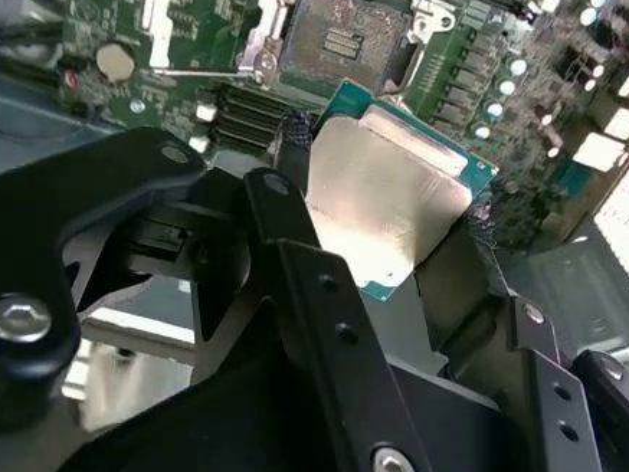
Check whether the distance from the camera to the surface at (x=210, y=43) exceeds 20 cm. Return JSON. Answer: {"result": true}
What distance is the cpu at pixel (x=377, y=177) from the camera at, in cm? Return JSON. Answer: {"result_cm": 14.1}
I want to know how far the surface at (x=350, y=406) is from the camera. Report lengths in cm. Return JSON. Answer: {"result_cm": 6.6}
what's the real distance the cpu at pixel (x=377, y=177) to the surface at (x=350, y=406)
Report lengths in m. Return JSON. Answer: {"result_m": 0.083}
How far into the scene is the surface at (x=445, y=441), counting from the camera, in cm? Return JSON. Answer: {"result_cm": 7.9}
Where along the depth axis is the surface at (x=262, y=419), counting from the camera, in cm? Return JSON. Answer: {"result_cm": 6.8}
